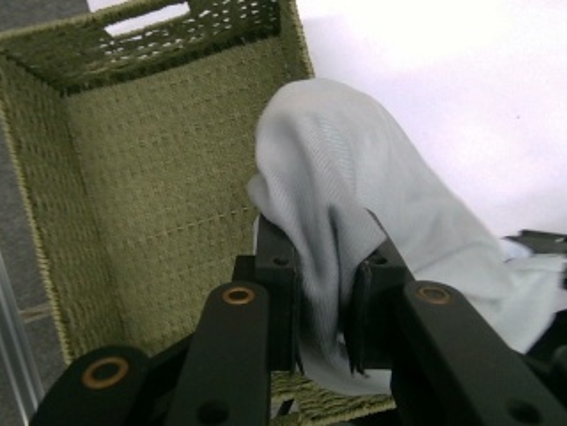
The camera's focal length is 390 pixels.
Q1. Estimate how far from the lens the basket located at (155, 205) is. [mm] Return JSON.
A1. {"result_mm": 417}

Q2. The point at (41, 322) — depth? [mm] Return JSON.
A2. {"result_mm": 1063}

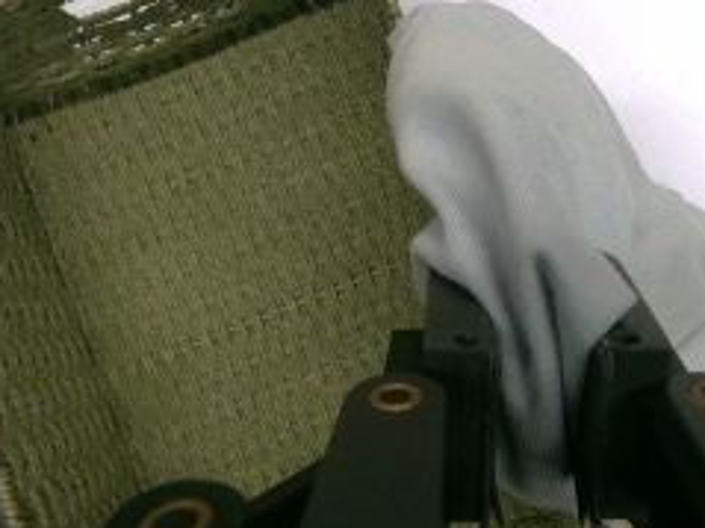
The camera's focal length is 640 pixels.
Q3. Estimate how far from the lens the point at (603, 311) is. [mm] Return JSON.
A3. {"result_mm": 84}

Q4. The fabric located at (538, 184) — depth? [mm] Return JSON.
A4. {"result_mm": 90}

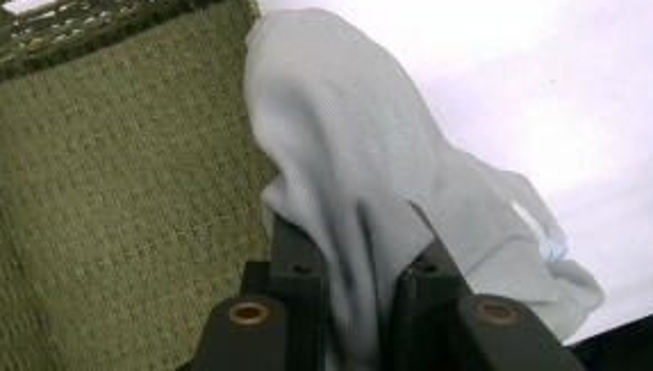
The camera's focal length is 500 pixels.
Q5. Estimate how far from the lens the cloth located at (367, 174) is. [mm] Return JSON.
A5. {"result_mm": 93}

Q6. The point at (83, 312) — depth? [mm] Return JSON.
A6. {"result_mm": 399}

